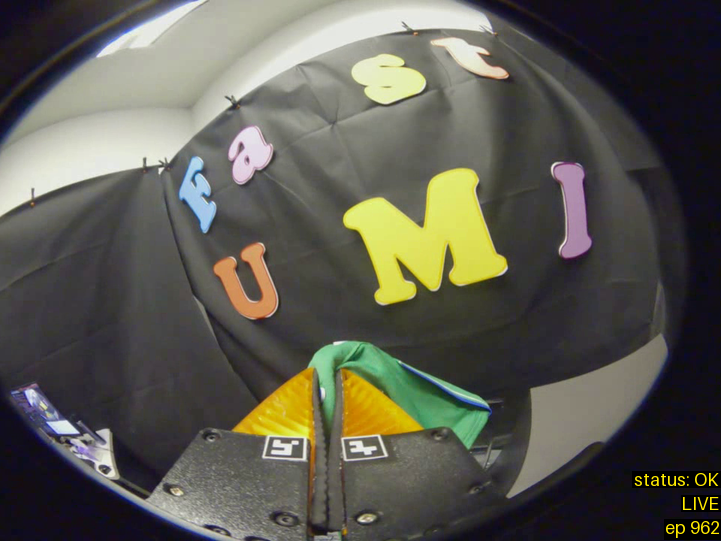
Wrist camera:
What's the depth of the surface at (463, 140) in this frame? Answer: 456 mm
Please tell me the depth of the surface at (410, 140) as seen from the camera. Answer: 500 mm
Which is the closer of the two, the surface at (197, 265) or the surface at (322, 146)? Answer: the surface at (322, 146)
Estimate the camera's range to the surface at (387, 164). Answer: 538 mm
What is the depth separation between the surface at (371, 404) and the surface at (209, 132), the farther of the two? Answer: 621 mm
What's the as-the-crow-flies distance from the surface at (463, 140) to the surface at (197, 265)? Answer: 1106 mm
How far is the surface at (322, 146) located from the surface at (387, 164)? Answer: 193 mm
